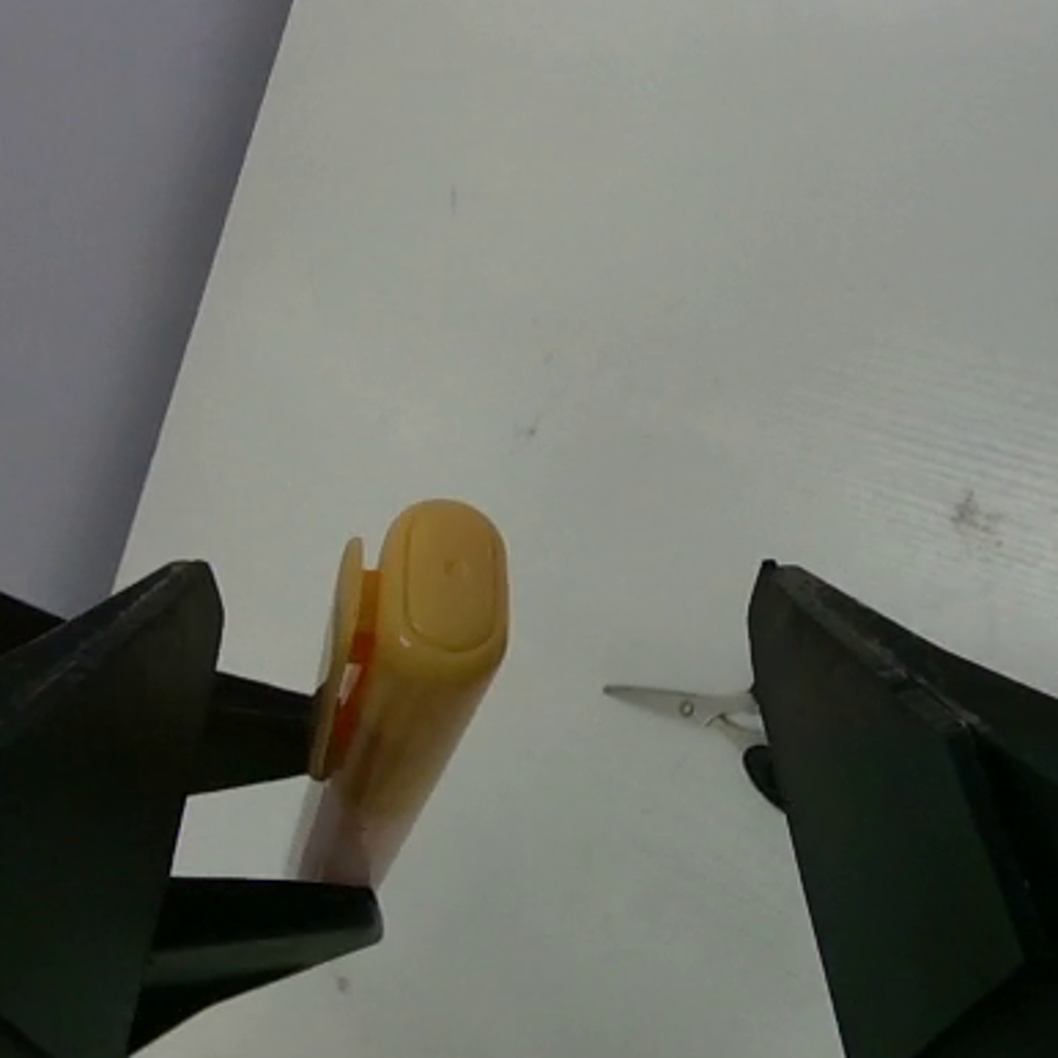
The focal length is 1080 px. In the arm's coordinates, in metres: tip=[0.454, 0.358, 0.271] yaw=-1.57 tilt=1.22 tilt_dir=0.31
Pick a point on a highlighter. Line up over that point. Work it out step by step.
Highlighter: pixel (420, 661)
Where the gripper would land: (1015, 661)
Offset right in the image: about 0.015 m, after correcting for the viewing angle (in raw pixels, the point is left of the landing spot)
Offset up in the image: about -0.012 m
Image right, in the arm's axes = (cos(yaw), sin(yaw)) = (cos(-1.57), sin(-1.57)) = (0.001, -1.000)
Image up, in the arm's axes = (-sin(yaw), cos(yaw)) = (1.000, 0.001)
Move = offset right * image right + offset up * image up = 0.015 * (0.001, -1.000) + (-0.012) * (1.000, 0.001) = (-0.012, -0.015) m
Target = tip + move = (0.454, 0.358) + (-0.012, -0.015) = (0.442, 0.343) m
Distance to move = sqrt((-0.012)^2 + (-0.015)^2) = 0.019 m
Already lined up (within 0.02 m)? 0.019 < 0.02, so yes
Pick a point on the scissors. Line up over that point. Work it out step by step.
Scissors: pixel (694, 708)
Where the gripper would land: (1015, 661)
Offset right in the image: about -0.116 m
Offset up in the image: about -0.013 m
Image right, in the arm's axes = (cos(yaw), sin(yaw)) = (cos(-1.57), sin(-1.57)) = (0.001, -1.000)
Image up, in the arm's axes = (-sin(yaw), cos(yaw)) = (1.000, 0.001)
Move = offset right * image right + offset up * image up = -0.116 * (0.001, -1.000) + (-0.013) * (1.000, 0.001) = (-0.013, 0.116) m
Target = tip + move = (0.454, 0.358) + (-0.013, 0.116) = (0.441, 0.474) m
Distance to move = sqrt((-0.013)^2 + 0.116^2) = 0.117 m
Already lined up (within 0.02 m)? 0.117 >= 0.02, so no
